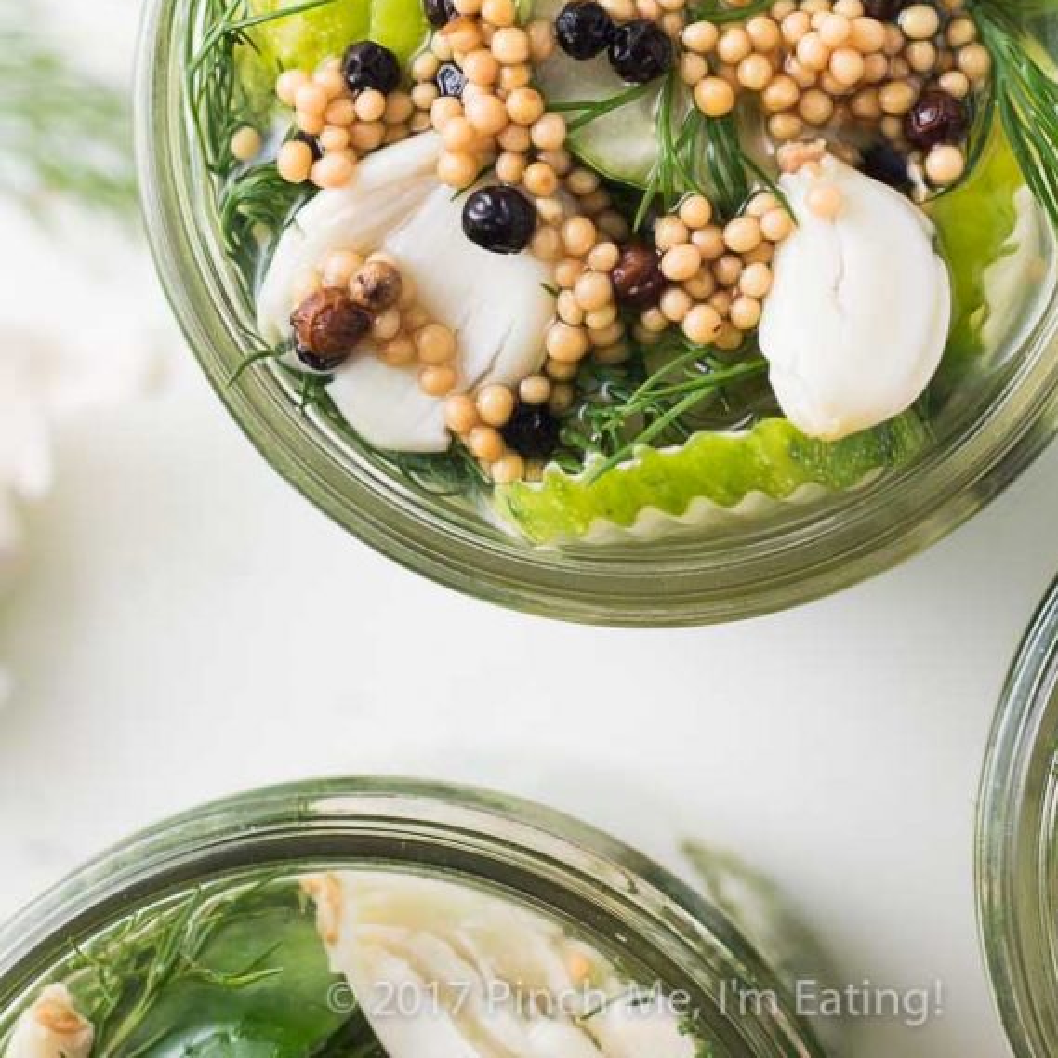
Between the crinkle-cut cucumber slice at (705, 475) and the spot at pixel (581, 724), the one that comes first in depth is the crinkle-cut cucumber slice at (705, 475).
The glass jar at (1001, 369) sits 27.9 centimetres from the camera.
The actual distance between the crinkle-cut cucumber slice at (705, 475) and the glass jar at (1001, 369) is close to 3.1 centimetres.
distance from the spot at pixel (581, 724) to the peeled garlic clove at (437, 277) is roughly 6.6 centimetres
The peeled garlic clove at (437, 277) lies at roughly 27.4 centimetres from the camera.
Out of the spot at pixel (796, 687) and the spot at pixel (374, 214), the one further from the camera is the spot at pixel (796, 687).
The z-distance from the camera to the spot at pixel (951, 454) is 27.8 centimetres.
